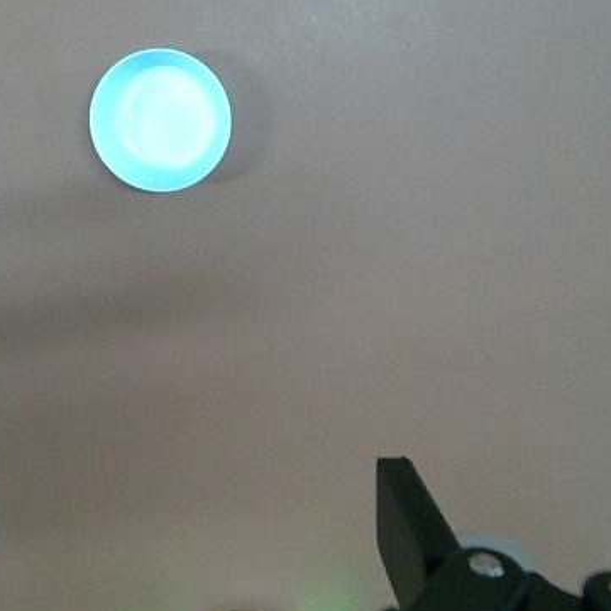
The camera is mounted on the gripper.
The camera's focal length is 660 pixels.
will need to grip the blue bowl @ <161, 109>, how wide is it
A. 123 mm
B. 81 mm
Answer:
A. 123 mm
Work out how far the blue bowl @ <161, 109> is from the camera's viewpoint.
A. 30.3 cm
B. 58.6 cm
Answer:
B. 58.6 cm
